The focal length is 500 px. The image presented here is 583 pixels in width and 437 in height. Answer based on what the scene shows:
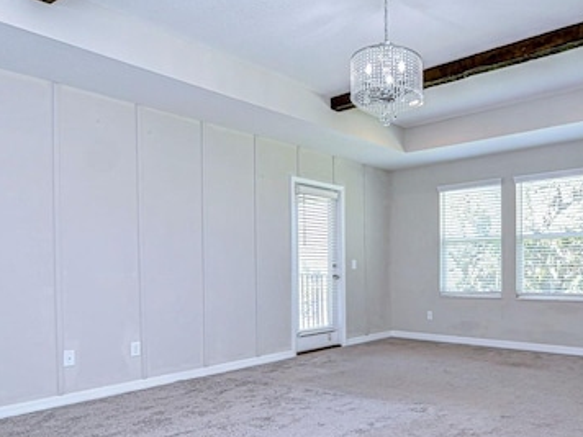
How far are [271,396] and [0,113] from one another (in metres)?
2.95

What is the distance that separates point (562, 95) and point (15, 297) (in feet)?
17.1

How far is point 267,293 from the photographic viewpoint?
579 cm

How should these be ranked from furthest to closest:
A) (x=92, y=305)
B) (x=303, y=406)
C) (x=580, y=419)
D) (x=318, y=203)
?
(x=318, y=203) → (x=92, y=305) → (x=303, y=406) → (x=580, y=419)

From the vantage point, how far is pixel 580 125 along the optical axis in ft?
15.8

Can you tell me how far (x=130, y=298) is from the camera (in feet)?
15.6

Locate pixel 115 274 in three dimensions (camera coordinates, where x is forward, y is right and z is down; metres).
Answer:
(4.69, -1.48, 0.49)

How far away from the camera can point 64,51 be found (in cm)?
378

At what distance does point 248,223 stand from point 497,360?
3.13 metres

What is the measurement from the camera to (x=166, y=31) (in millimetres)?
4119

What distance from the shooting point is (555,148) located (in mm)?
5625

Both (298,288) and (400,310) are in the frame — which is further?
(400,310)

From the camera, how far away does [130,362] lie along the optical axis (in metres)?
4.70

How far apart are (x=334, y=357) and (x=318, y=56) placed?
331 centimetres

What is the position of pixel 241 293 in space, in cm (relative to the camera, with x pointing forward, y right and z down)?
(556, -50, 82)

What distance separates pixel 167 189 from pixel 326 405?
254cm

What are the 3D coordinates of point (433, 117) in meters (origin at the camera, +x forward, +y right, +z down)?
(5.85, 1.70, -1.21)

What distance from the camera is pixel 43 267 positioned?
14.1 feet

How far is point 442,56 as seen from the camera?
13.8 ft

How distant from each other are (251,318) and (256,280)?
413 mm

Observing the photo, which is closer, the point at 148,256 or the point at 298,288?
the point at 148,256

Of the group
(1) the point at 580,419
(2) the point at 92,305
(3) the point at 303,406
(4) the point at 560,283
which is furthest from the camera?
(4) the point at 560,283

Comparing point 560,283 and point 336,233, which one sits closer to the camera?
point 560,283
